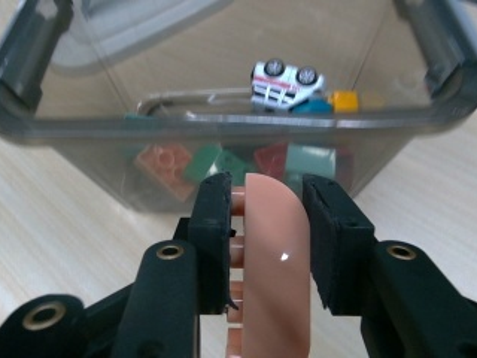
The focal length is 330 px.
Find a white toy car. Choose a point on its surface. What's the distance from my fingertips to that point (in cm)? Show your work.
Where the fingertips would meet: pixel (265, 197), depth: about 11.2 cm
White toy car: pixel (285, 84), depth: about 26.2 cm
Ahead = object depth - fingertip depth = 26.2 - 11.2 = 15.0 cm
Right of the fingertips: about 2.8 cm
Down from the fingertips: about -8.3 cm
Straight-line distance = sqrt(ahead^2 + right^2 + down^2) = sqrt(15.0^2 + 2.8^2 + (-8.3)^2) = 17.4 cm
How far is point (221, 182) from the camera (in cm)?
9.6
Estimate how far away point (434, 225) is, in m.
0.25
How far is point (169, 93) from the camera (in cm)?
32.1
